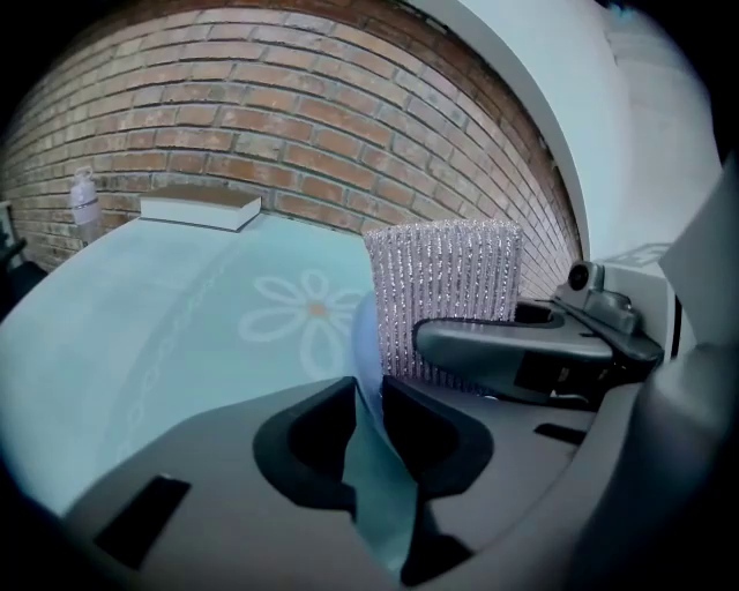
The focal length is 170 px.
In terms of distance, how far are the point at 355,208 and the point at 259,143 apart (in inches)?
11.18

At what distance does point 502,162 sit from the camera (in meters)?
0.443

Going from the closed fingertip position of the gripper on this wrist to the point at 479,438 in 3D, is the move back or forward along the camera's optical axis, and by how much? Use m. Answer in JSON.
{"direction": "back", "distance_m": 0.072}

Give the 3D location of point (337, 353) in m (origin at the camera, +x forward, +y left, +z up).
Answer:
(0.148, 0.027, -0.055)

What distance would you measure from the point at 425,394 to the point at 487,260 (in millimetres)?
76

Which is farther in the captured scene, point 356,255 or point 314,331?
point 356,255

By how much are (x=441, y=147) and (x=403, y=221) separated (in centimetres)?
24.7

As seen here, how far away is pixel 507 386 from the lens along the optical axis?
0.208 feet

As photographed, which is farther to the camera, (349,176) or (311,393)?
(349,176)

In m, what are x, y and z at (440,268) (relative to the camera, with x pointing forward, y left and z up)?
(0.087, -0.038, 0.012)

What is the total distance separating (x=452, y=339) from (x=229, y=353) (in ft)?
0.487

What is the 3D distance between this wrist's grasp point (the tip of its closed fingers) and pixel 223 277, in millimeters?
188

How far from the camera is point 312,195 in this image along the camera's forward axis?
390 millimetres

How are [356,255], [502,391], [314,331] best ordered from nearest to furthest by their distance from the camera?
[502,391] → [314,331] → [356,255]

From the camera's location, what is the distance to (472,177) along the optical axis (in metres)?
0.459

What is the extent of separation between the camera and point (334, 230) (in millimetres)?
458

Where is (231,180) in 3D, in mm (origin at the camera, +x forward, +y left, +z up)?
(308, 322, 264)

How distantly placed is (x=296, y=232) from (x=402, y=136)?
361 millimetres

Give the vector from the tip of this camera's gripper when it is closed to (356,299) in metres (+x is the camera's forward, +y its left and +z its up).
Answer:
(0.117, 0.023, 0.043)

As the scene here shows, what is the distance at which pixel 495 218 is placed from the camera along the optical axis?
578mm

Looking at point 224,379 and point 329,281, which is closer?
point 224,379

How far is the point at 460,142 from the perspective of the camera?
38.6 centimetres

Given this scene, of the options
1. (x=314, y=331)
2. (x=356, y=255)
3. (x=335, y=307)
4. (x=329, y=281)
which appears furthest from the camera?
(x=356, y=255)

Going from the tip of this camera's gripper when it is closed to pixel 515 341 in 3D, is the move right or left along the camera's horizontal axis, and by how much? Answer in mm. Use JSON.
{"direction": "right", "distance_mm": 57}

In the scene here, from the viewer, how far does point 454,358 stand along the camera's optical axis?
0.078 metres

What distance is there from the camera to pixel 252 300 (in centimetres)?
15.5

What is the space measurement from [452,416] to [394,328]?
54 millimetres
